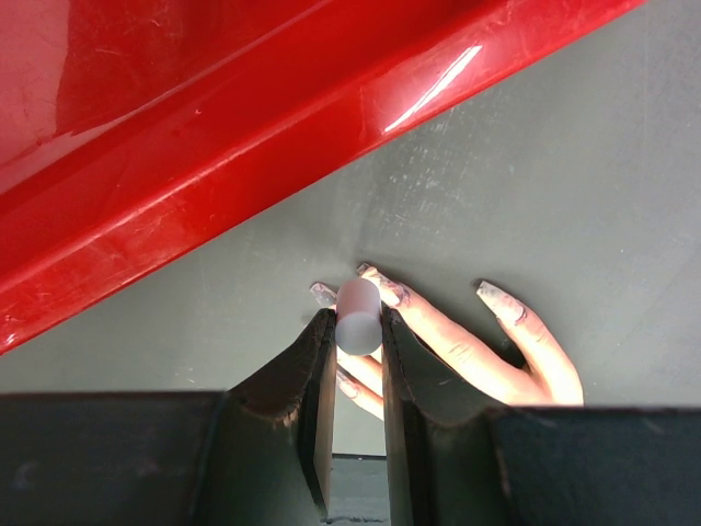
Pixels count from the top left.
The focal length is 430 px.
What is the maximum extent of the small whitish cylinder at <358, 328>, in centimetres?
Somewhere around 2.7 cm.

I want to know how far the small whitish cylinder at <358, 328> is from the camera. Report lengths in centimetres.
13.5 cm.

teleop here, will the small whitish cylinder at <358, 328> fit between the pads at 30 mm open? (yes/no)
yes

